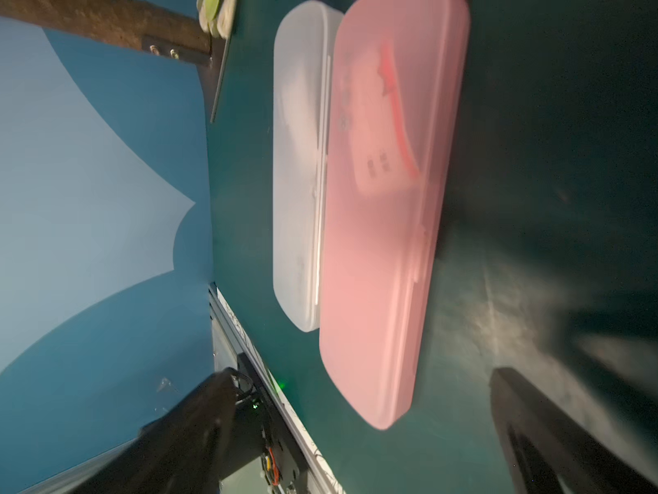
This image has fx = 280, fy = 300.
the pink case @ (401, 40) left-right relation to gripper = Right
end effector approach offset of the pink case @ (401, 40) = 3.2 inches
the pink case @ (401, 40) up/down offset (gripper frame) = 4.1 inches up
